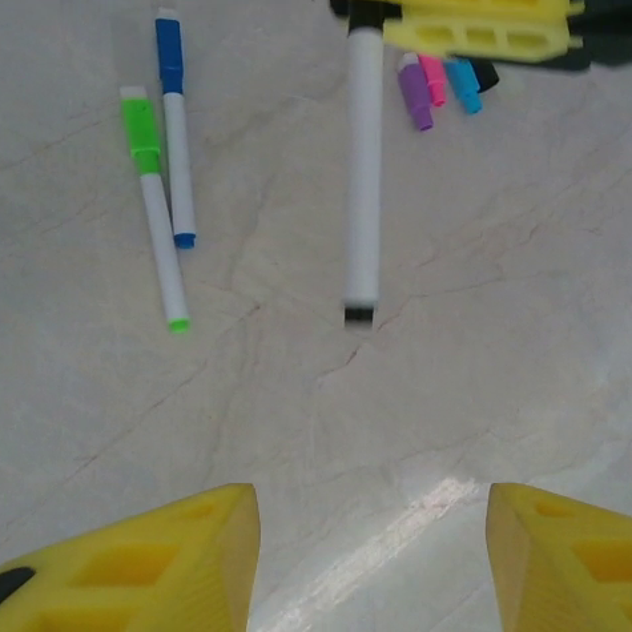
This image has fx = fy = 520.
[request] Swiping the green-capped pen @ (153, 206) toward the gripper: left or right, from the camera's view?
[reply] right
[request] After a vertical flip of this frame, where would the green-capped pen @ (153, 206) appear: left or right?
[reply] left
